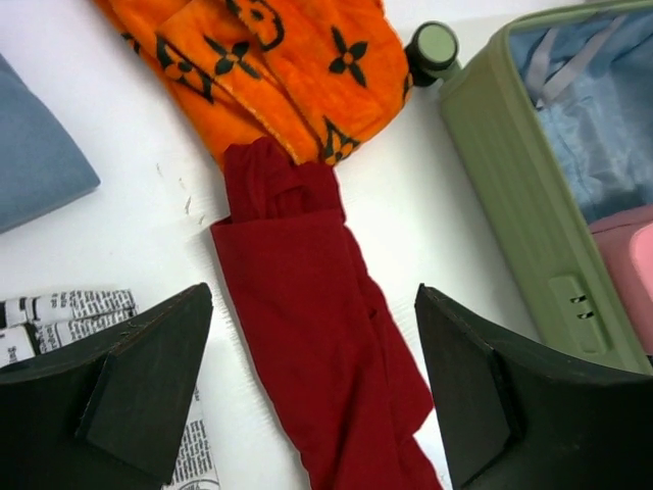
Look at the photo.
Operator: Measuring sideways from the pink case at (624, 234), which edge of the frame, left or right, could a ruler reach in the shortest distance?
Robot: Right.
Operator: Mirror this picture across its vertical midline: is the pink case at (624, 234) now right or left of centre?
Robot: Left.
